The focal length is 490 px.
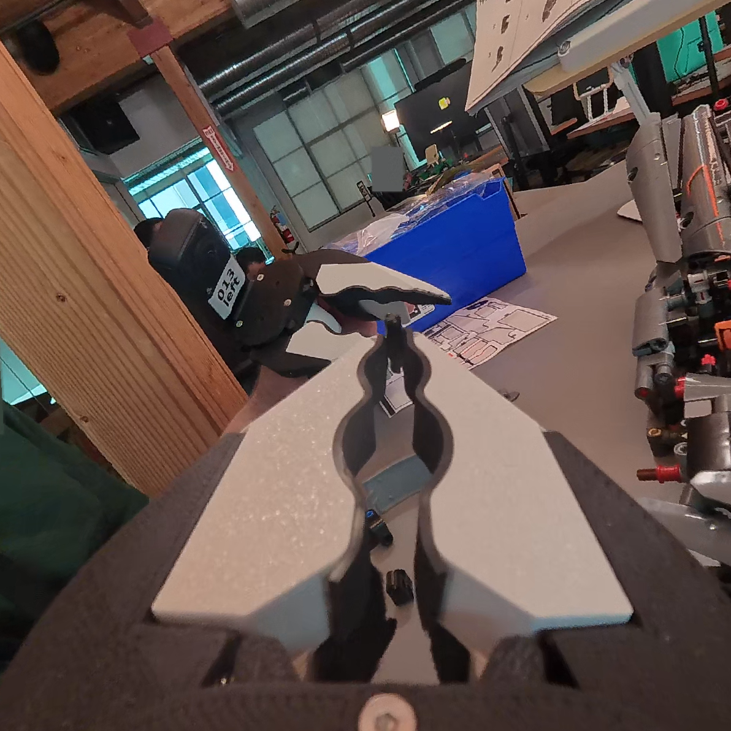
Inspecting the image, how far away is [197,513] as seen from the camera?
0.078 m

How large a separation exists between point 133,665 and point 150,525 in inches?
0.85

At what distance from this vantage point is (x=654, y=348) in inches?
8.68

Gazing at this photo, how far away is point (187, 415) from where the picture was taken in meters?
0.714

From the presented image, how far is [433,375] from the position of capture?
0.111m

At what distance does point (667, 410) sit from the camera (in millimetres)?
213

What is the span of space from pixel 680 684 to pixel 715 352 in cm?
22.2

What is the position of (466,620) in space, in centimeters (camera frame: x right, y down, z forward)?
(1.5, 3.7, 6.9)

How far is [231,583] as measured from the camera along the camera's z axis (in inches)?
2.64

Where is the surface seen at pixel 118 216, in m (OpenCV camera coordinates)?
(-0.359, -0.215, 0.755)

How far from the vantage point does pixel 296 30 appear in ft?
17.032

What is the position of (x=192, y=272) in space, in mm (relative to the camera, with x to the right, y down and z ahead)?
(-108, -57, 320)

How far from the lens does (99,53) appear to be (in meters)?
4.640

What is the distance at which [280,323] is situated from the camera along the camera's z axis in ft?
1.151
